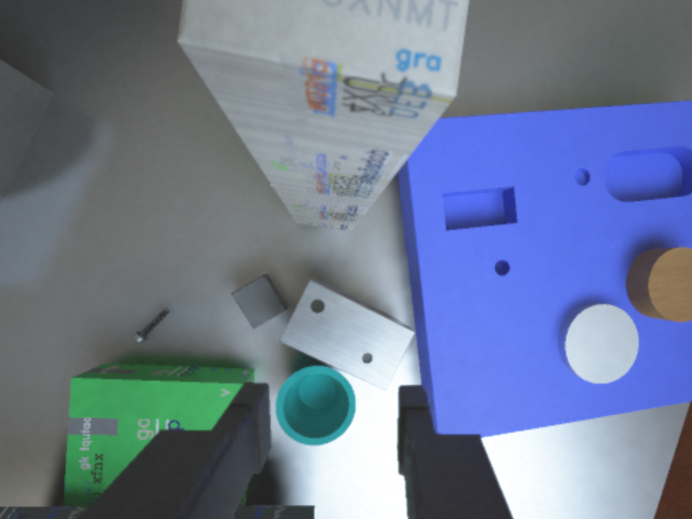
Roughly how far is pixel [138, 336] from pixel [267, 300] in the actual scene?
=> 81mm.
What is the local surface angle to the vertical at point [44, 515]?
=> 25 degrees.
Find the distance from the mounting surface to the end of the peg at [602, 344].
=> 8mm.
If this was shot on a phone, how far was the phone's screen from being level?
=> 3 degrees.
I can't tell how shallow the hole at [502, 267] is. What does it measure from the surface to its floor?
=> 11mm.
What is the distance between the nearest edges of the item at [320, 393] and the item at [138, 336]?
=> 85mm.
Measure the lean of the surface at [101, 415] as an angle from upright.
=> 90 degrees.
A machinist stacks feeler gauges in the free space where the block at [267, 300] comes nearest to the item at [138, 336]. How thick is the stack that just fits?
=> 41mm.
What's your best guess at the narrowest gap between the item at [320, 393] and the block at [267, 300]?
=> 35mm.
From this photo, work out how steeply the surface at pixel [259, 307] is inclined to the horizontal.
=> 0 degrees.
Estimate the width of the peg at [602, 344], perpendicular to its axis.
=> 49mm.
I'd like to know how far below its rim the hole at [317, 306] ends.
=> 9mm.
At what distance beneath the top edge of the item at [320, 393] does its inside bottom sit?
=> 29mm.
